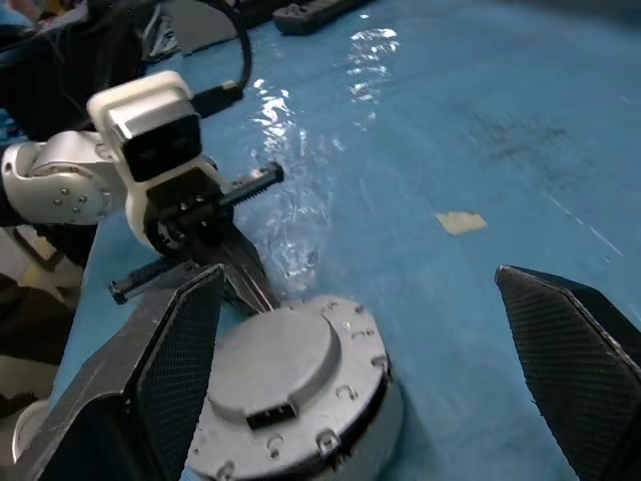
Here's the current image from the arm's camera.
depth gap the surface at (162,184) vs the closed housing @ (291,386) (centimeters) = 9
camera range to the surface at (465,294) (centimeters) = 21
sensor-to-surface at (356,169) distance (centimeters) = 33
the surface at (414,417) camera depth (centimeters) = 17
the surface at (457,439) camera range (centimeters) = 16
the surface at (603,306) z distance from camera (centimeters) = 7
viewer distance to the surface at (466,296) (centimeters) = 21
